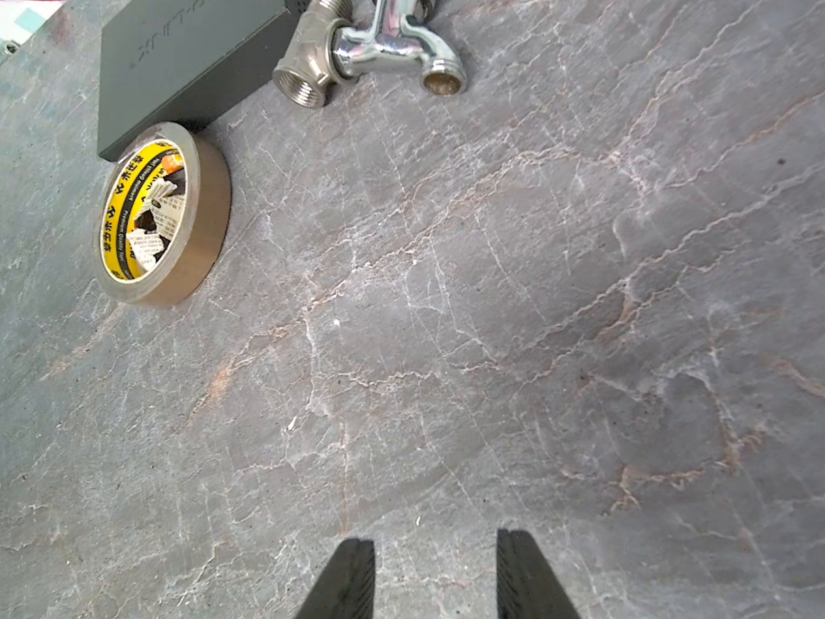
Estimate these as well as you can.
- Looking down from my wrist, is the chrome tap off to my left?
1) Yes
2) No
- 1)
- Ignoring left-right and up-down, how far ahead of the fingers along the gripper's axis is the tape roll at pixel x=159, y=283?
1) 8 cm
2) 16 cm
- 2)
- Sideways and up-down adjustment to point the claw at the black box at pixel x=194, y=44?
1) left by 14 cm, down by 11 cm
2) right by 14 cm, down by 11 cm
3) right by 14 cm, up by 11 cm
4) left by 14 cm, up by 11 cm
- 4)
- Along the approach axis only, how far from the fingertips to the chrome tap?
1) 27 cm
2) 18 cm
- 2)
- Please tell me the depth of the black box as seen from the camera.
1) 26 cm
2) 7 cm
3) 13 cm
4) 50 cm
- 1)
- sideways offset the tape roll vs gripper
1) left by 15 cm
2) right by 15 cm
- 1)
